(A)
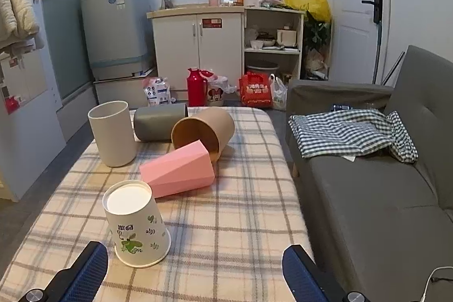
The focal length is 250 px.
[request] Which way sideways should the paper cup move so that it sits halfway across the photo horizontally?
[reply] Right.
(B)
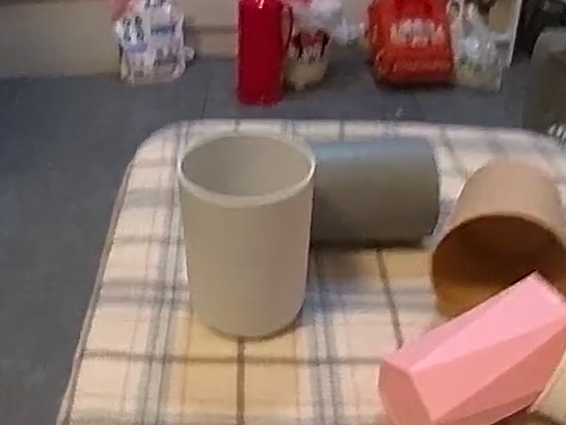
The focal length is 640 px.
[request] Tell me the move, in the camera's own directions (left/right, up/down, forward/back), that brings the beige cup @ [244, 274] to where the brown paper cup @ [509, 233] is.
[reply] Right: 17.0 cm, up: 2.4 cm, forward: 5.5 cm.
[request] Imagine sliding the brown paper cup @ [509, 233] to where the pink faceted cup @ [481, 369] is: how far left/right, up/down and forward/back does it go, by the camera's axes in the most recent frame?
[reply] Left: 5.6 cm, down: 6.7 cm, back: 10.5 cm.
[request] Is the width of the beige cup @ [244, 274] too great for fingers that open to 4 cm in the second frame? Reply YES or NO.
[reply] YES.
